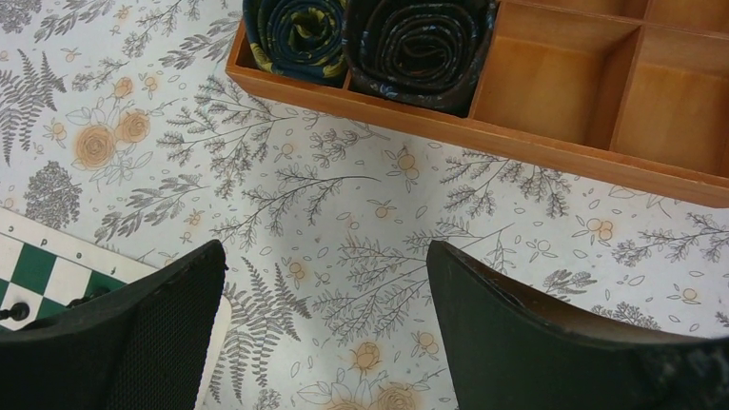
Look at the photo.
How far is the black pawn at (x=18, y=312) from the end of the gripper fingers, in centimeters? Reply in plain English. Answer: The black pawn at (x=18, y=312) is located 34.1 centimetres from the end effector's fingertips.
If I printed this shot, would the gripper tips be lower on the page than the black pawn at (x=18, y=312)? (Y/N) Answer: N.
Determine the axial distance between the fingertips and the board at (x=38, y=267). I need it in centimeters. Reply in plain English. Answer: Along the gripper's pointing direction, the board at (x=38, y=267) lies ahead of the fingertips by 10.1 centimetres.
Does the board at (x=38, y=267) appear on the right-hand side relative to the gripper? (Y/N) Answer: N
